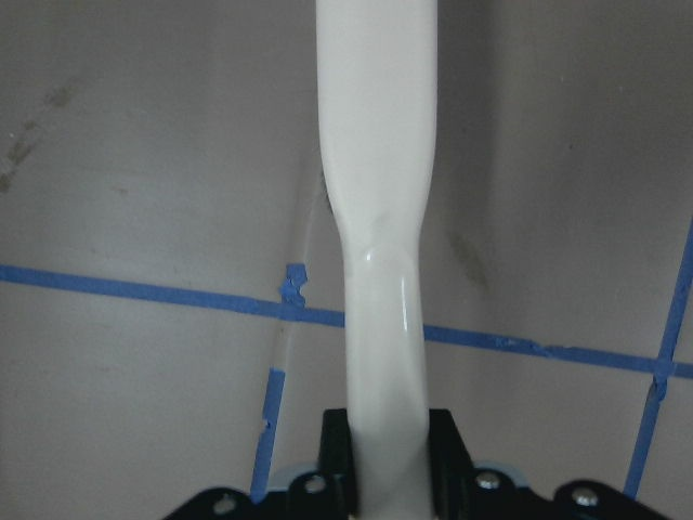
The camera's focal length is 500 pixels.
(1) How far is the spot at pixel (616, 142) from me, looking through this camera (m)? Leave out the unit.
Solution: 0.301
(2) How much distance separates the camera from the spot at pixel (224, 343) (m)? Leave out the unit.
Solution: 0.303
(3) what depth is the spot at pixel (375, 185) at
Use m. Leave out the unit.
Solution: 0.147
